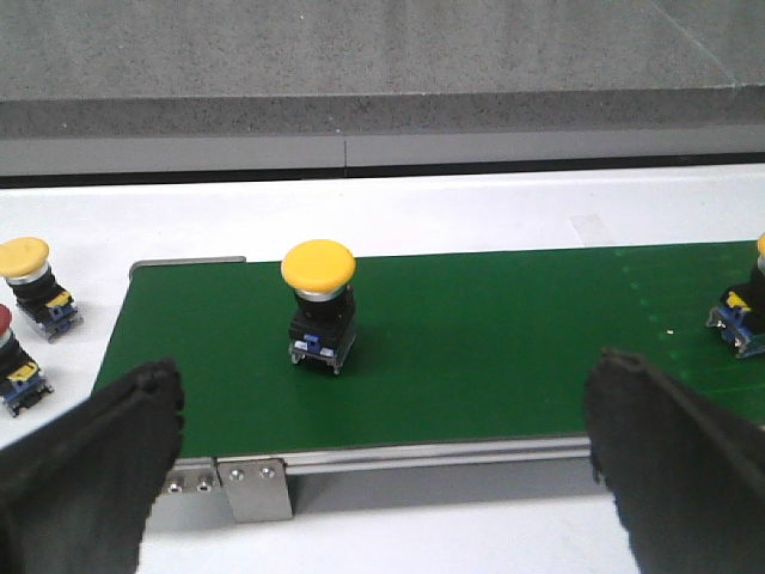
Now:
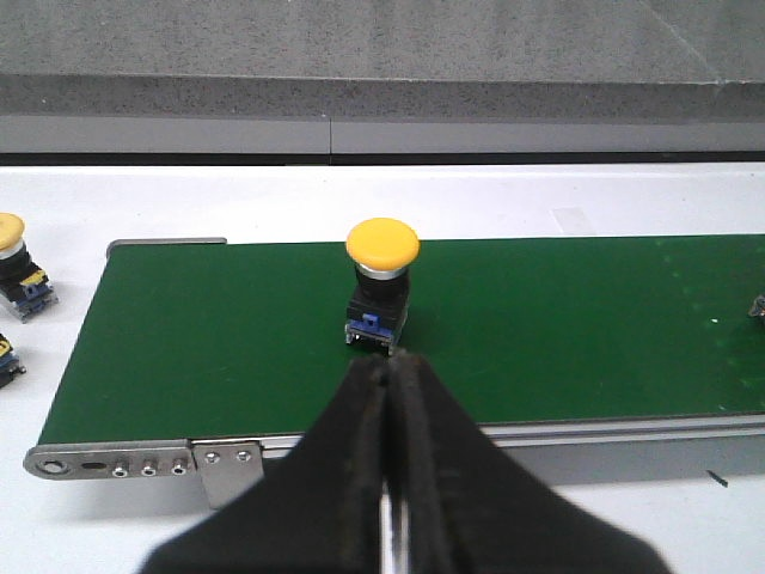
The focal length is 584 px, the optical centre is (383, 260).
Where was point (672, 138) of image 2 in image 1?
[689, 141]
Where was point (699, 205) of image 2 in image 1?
[719, 209]
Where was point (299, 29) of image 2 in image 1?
[312, 46]
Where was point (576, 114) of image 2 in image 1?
[591, 121]
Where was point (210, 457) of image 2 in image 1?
[235, 474]
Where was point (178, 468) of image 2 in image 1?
[204, 485]
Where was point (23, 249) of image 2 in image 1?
[48, 272]
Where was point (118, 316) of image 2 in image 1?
[142, 336]
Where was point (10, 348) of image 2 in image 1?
[37, 369]
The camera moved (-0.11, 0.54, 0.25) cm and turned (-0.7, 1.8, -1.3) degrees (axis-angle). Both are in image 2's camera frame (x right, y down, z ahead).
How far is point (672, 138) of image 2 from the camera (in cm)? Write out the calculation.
In image 1: (689, 141)
Lens distortion: small
With the camera's turn undone = (689, 141) rotated by (0.7, -1.8, 1.3) degrees = (669, 142)
Shift in y = 142 - 138 = 4 px, too small to triangulate
Depth ~ 60.9 cm
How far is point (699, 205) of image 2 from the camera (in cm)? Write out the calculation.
In image 1: (719, 209)
Lens distortion: small
With the camera's turn undone = (719, 209) rotated by (0.7, -1.8, 1.3) degrees = (696, 210)
Shift in y = 210 - 205 = 5 px, too small to triangulate
Depth ~ 57.4 cm
